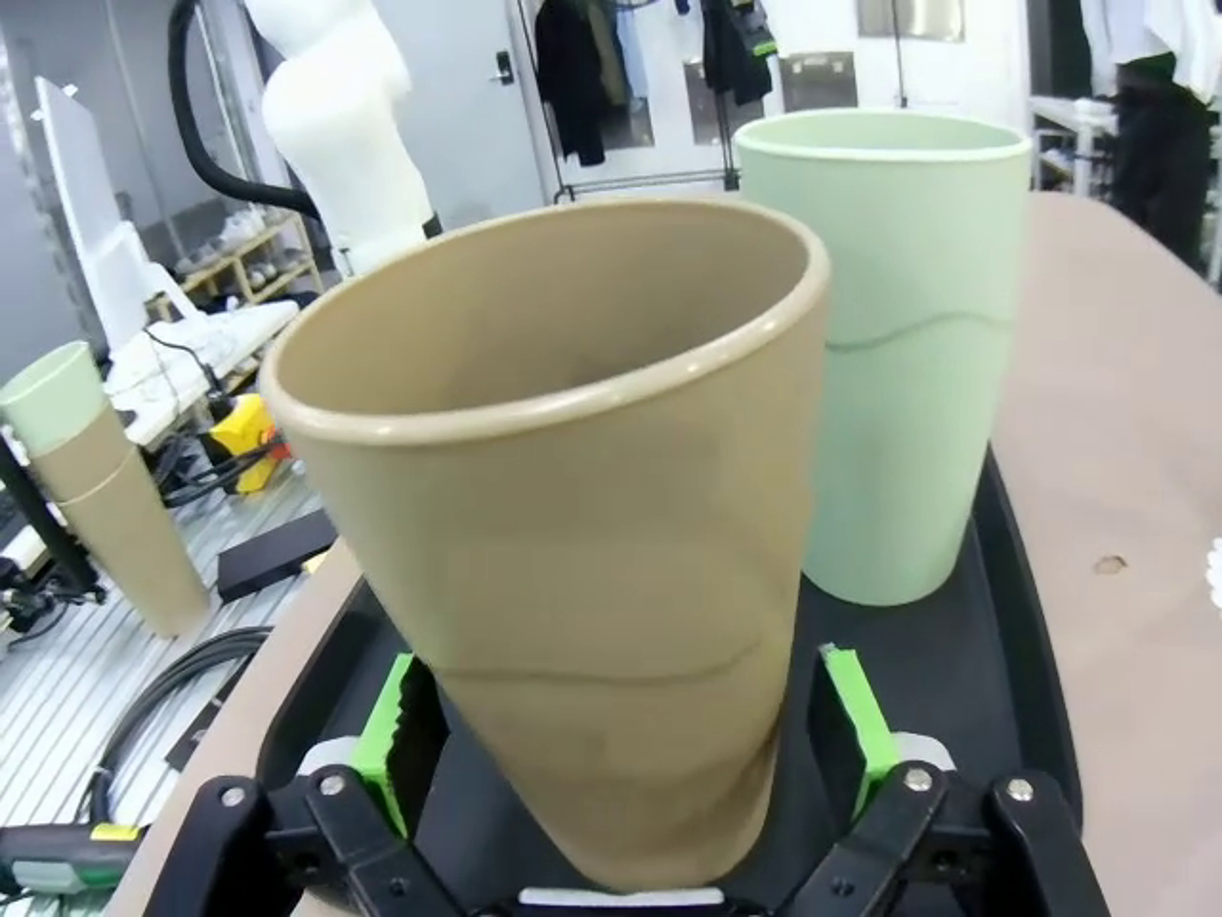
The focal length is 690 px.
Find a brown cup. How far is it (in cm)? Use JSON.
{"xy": [548, 419], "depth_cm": 6.5}
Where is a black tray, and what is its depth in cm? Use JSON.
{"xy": [961, 667], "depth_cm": 20.4}
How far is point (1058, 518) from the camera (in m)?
0.252
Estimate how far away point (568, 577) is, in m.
0.078
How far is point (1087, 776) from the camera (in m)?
0.163
